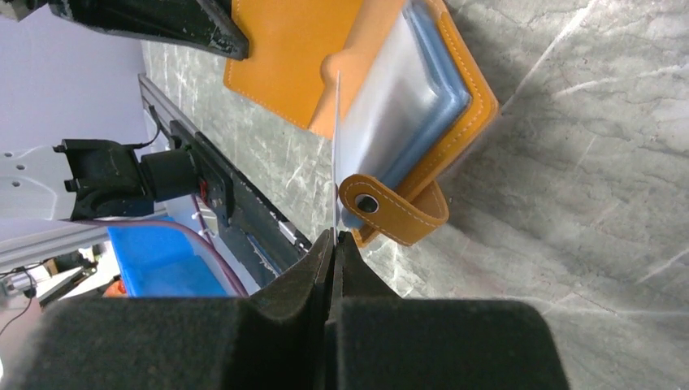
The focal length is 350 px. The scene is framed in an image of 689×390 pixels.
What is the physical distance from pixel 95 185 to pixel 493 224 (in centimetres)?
38.8

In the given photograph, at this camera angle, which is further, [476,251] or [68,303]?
[476,251]

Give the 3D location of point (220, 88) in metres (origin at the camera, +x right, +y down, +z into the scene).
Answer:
(-0.136, -0.109, 0.366)

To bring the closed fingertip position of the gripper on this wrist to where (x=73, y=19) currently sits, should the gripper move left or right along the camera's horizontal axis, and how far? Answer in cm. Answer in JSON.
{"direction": "left", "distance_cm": 12.6}

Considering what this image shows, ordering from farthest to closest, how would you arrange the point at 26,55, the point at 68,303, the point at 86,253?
the point at 86,253, the point at 26,55, the point at 68,303

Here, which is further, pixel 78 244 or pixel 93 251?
pixel 93 251

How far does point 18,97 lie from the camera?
0.541 m

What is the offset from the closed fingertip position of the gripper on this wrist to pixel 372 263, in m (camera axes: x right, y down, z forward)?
(0.020, 0.029, 0.089)

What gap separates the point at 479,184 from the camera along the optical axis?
160 millimetres

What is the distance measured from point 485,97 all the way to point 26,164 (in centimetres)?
42.0

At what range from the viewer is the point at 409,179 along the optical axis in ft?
0.462

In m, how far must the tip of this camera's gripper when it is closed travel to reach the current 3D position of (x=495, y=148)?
0.077

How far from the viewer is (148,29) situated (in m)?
0.180

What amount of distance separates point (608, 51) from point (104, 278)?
1.530m

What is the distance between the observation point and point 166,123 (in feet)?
1.802

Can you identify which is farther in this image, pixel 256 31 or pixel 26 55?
pixel 26 55

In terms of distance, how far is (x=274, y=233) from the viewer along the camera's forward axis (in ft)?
1.158

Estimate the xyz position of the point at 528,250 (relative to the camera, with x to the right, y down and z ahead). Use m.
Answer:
(0.076, 0.024, 0.149)

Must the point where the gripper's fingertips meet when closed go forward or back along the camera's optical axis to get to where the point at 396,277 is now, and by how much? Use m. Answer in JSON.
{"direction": "forward", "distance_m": 0.074}

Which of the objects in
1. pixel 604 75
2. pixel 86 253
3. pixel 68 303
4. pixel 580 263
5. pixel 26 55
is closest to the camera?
pixel 68 303

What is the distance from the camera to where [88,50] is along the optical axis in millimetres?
569

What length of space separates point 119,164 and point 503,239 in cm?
40.7

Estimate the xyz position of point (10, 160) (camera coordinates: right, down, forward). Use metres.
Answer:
(-0.321, -0.031, 0.329)

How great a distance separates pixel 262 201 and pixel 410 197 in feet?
0.794

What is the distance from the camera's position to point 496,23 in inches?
5.34

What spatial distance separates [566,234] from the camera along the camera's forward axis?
136 mm

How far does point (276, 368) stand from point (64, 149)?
438mm
